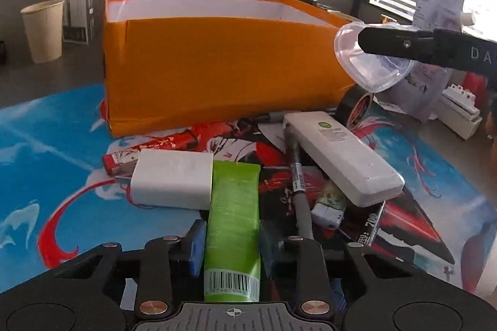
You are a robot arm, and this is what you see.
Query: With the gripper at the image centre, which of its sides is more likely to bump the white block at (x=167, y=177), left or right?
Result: left
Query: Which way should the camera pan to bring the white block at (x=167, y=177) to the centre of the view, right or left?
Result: left
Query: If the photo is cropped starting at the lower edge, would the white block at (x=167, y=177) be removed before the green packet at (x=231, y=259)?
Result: no
